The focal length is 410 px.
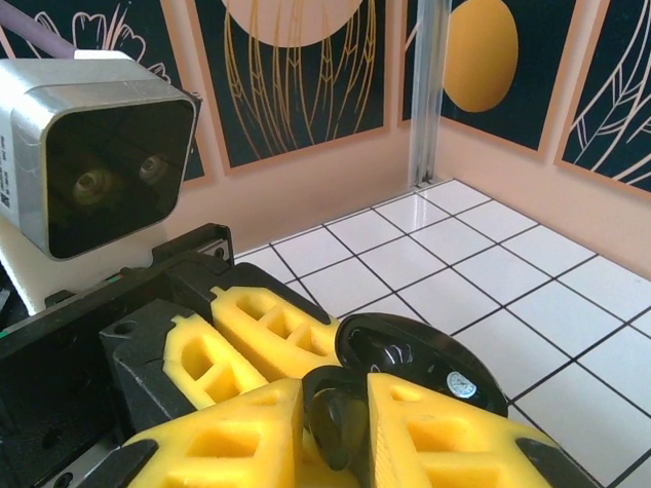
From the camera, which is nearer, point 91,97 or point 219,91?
point 91,97

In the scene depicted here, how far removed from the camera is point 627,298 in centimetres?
51.9

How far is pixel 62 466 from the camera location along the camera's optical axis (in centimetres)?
11.9

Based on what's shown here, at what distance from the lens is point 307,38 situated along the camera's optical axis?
2.052 ft

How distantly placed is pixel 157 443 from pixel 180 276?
74mm

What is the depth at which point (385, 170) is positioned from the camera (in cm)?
83.2

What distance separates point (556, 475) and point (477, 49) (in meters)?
0.743

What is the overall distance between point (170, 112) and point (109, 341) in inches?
2.48

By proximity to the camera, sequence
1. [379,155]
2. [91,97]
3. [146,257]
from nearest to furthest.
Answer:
[91,97] → [146,257] → [379,155]

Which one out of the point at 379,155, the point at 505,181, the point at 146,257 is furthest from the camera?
the point at 379,155

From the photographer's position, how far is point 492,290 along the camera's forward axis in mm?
549

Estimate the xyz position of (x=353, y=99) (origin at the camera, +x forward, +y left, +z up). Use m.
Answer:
(0.718, -0.050, 0.256)

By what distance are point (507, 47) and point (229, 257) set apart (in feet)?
2.065

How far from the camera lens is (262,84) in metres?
0.625

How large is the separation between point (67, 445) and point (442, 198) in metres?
0.717

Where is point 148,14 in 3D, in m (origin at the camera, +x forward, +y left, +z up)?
(0.509, 0.223, 0.288)

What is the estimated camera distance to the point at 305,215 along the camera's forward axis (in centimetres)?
77.9

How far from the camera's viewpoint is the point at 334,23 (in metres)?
0.635

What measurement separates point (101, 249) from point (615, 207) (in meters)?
0.643

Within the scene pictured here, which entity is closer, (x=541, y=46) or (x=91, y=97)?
(x=91, y=97)

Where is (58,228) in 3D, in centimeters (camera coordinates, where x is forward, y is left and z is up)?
(9.2, 6.2, 0.4)

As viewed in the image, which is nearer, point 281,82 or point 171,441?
point 171,441

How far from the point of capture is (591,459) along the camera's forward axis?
1.190 feet
